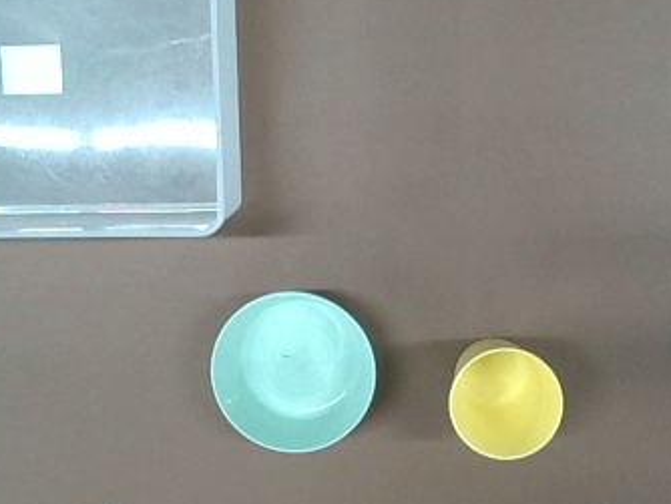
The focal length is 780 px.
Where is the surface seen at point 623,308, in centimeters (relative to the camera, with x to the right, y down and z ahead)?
(21.9, 4.3, 57.4)

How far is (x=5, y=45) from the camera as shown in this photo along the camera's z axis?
0.597 metres

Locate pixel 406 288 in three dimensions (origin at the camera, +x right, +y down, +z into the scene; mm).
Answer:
(55, 28, 590)

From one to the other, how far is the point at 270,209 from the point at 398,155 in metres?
0.105

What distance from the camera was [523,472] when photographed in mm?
596

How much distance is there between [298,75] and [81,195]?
7.39 inches

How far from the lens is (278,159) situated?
23.15 inches

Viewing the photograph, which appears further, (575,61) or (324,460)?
(324,460)

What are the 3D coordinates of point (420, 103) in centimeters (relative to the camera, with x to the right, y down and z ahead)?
(6.4, -10.9, 57.3)

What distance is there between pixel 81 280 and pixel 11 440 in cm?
14.2

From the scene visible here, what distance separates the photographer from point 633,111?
559 mm

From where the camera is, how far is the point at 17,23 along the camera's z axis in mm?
594

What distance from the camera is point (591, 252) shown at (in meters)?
0.572

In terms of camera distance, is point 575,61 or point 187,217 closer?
point 575,61

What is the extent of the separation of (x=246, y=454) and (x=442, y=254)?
22.1cm

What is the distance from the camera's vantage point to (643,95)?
55.7 cm

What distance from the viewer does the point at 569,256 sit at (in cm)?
57.5

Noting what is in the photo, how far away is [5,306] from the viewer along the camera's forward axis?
619 mm

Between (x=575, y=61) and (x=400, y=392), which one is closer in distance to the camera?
(x=575, y=61)

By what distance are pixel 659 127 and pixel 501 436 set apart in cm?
25.6

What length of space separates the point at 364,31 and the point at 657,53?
21.5 cm
